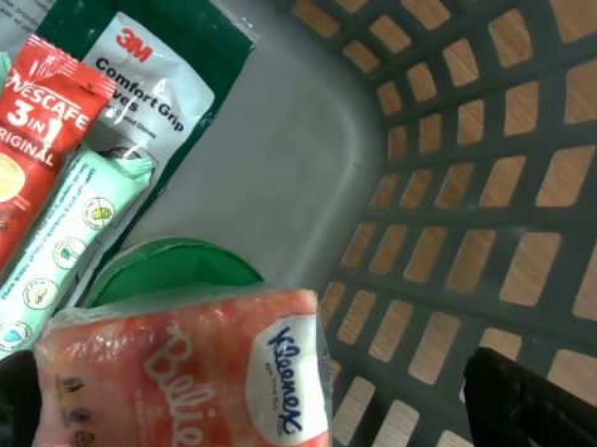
> To open up the sideways distance to the pale green packet at 106,181, should the arm shift right or left as seen by the wrist camera?
right
> If the camera swivels sideways, in which direction, right or left, is the pale green packet at 106,181 lost before it is ever centred?
right
> If the photo were read like a map with north at the top, which of the pale green packet at 106,181 or the red-and-white packet at 56,96 would be further north?
the red-and-white packet
> Annotating this image, I draw a line starting at the red-and-white packet at 56,96 and ending at the gripper. Does it head right or left?
right
